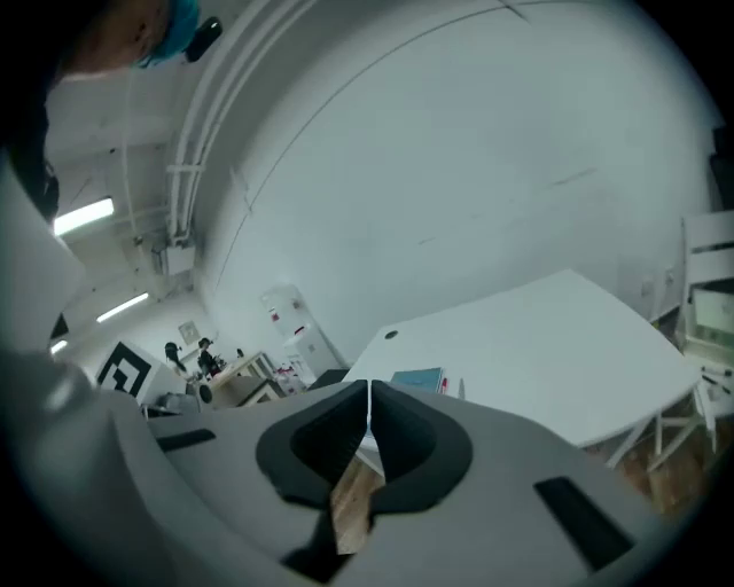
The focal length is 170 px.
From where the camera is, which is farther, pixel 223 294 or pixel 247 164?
pixel 223 294

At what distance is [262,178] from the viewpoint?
118.1cm

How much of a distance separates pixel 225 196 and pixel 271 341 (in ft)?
6.32

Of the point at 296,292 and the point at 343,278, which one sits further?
the point at 296,292

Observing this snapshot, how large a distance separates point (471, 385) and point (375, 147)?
110.5 cm

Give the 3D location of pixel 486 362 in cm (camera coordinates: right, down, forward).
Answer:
(29.2, 16.8, 36.5)

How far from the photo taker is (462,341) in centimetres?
49.4

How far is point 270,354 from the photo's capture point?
7.914ft

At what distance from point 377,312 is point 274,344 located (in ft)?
5.77

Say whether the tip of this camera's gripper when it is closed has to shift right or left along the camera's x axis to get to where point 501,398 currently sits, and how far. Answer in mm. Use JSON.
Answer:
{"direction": "right", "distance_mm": 270}

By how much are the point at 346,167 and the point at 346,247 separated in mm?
483

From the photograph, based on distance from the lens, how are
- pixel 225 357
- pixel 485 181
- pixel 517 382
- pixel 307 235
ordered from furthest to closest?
pixel 225 357 > pixel 307 235 > pixel 485 181 > pixel 517 382

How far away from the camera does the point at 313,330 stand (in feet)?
4.92

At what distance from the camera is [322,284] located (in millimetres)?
1321

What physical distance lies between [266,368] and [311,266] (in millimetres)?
2402

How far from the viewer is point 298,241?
1.26 m

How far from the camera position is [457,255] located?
813 mm

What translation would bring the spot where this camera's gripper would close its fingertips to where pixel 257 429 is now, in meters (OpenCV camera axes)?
(-0.035, -0.002, -0.057)

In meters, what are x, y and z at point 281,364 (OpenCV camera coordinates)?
(-1.290, 1.025, 2.319)

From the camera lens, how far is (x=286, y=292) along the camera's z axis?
145.6cm

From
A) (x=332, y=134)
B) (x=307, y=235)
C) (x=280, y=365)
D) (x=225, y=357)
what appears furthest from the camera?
(x=225, y=357)

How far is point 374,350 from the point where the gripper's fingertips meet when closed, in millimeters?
664

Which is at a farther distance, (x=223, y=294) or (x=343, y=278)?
(x=223, y=294)

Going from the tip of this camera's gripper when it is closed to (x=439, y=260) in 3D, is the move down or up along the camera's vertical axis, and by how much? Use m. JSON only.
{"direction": "up", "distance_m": 0.232}

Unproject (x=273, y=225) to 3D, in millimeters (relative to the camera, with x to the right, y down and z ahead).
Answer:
(-812, -595, 1318)

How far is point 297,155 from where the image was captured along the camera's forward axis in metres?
0.97

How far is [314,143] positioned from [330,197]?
1.303ft
